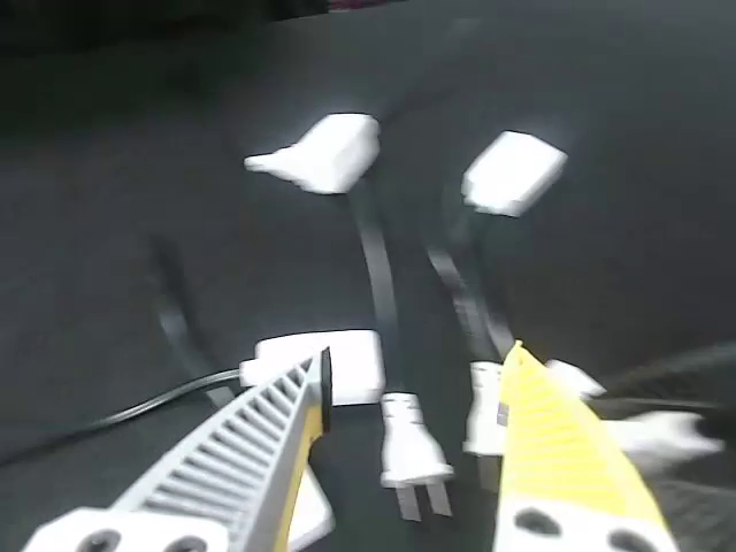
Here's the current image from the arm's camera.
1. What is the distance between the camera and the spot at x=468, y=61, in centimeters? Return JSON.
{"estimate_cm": 36}
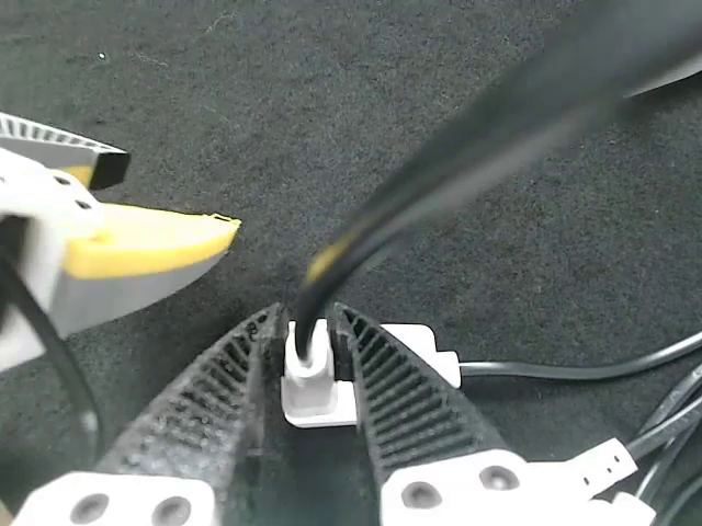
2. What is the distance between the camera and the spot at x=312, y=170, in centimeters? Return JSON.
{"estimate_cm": 20}
